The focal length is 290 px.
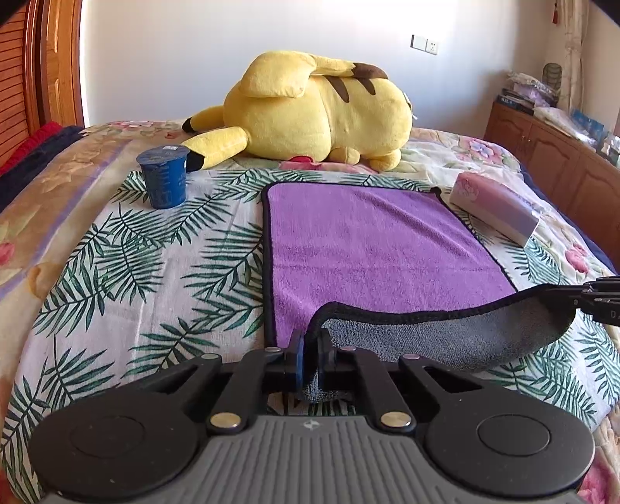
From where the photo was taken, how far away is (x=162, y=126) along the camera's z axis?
60.0cm

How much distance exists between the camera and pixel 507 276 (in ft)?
0.94

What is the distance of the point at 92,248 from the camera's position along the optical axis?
0.769ft

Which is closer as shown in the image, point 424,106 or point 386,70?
point 386,70

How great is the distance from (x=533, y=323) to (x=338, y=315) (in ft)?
0.56

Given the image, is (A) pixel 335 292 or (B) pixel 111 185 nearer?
(A) pixel 335 292

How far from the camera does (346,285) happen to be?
24.3cm

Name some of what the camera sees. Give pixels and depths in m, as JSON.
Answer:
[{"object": "plush", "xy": [318, 113], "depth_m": 0.456}]

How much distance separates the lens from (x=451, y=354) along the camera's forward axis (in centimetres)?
16.8

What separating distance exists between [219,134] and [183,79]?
113.1 centimetres

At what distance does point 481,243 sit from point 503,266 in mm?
45

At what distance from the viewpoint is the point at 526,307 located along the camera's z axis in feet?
0.63

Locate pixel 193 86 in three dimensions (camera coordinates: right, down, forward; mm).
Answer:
(-602, -915, 1142)

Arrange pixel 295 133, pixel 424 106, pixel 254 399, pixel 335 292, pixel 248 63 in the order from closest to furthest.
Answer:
pixel 254 399 → pixel 335 292 → pixel 295 133 → pixel 248 63 → pixel 424 106

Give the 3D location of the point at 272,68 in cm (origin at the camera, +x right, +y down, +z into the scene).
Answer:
(-6.6, -32.8, 38.7)

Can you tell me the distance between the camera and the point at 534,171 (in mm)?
1121

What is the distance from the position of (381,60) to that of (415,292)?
1452mm

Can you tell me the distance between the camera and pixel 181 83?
1.12 metres
